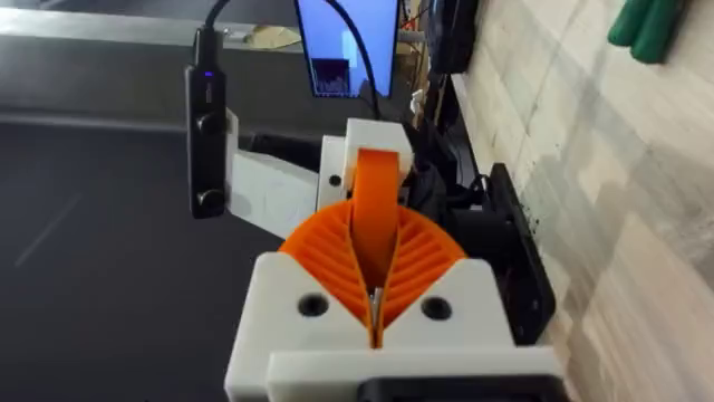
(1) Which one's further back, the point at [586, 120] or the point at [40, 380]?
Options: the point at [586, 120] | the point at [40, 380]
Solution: the point at [40, 380]
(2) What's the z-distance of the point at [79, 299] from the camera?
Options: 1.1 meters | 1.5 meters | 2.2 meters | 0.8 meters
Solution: 2.2 meters
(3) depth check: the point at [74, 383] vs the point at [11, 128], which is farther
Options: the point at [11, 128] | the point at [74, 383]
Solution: the point at [11, 128]
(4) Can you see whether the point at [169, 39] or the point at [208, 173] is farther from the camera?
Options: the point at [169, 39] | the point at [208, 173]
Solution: the point at [169, 39]
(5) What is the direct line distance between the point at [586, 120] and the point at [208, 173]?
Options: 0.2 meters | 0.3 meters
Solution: 0.3 meters
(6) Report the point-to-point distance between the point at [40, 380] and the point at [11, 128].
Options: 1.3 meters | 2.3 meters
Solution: 2.3 meters
